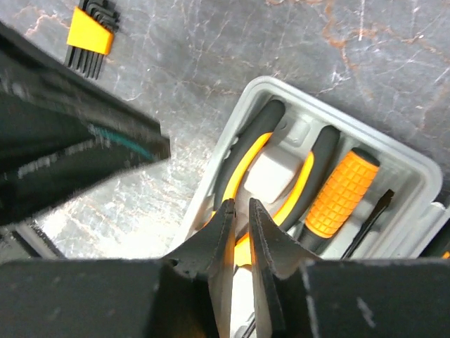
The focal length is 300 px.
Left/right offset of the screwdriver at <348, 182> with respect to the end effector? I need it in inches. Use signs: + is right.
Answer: 2.3
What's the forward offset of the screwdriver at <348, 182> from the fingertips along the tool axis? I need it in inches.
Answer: 0.8
